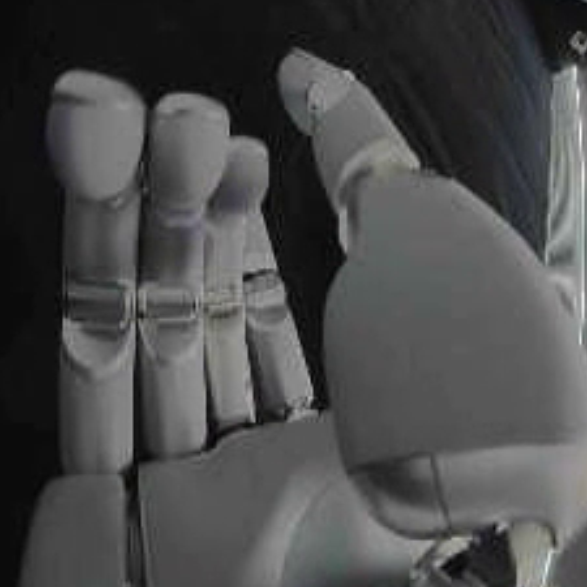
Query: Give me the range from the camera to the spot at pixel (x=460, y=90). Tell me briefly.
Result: In camera coordinates, the spot at pixel (x=460, y=90) has a depth of 1.022 meters.
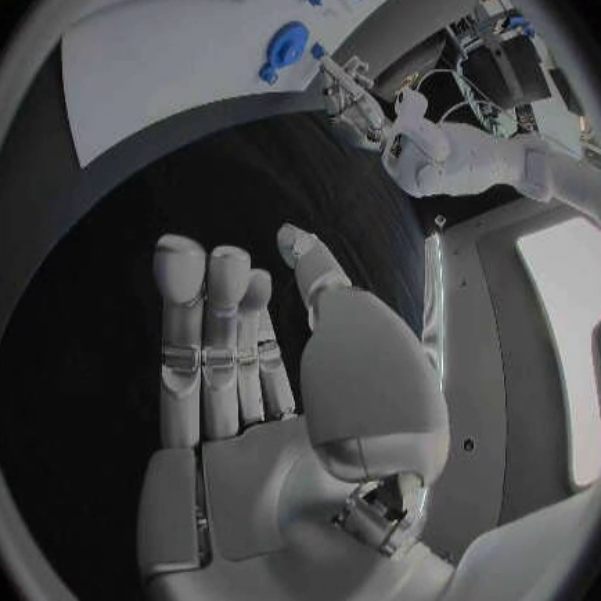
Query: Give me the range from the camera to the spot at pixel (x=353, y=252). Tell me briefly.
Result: In camera coordinates, the spot at pixel (x=353, y=252) has a depth of 0.967 meters.
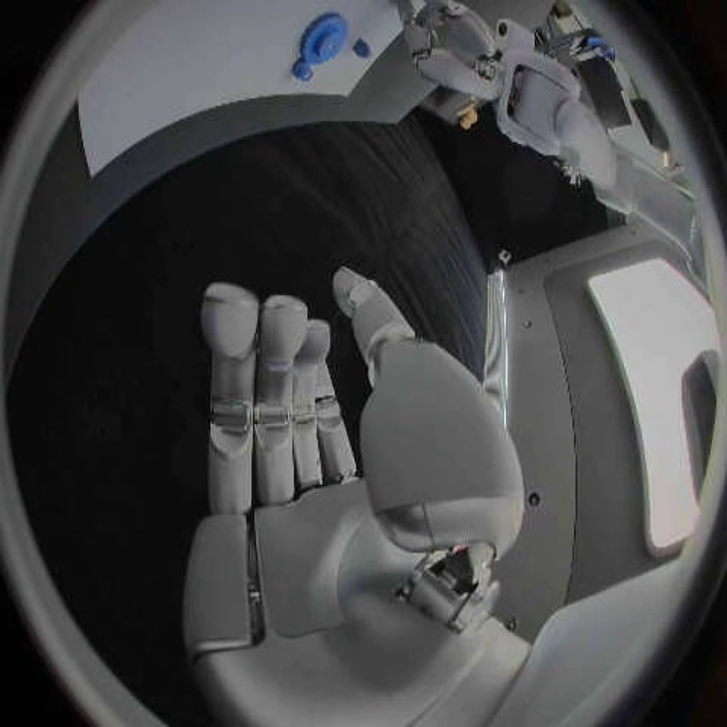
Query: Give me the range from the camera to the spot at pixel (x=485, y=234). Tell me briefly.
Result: In camera coordinates, the spot at pixel (x=485, y=234) has a depth of 1.953 meters.
